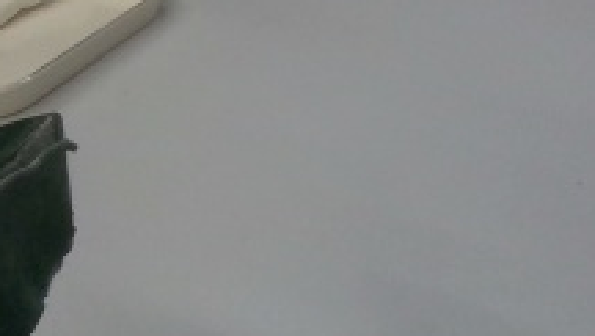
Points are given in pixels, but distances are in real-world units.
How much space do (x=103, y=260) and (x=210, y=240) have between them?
3.9 cm

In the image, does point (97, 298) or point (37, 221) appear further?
point (97, 298)

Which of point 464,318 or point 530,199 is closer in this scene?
point 464,318

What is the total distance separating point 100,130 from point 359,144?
118 millimetres

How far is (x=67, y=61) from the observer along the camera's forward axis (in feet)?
0.96

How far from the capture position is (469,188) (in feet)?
0.78

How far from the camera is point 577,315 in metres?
0.19

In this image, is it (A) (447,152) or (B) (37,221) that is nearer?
(B) (37,221)

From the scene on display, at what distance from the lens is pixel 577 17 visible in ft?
1.09

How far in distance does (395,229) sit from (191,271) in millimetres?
74

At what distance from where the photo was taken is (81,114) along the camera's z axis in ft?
0.93

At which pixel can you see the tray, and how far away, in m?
[103,31], 0.308 m

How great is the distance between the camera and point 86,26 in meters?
0.35

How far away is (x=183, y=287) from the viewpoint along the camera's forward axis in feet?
0.68

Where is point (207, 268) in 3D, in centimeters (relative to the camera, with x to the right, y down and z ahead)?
(-3.1, 3.5, 21.3)

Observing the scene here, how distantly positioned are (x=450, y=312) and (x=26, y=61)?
9.97 inches

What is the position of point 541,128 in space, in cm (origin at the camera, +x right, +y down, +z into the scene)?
(10.6, -1.8, 26.2)

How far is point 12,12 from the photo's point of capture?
0.36m
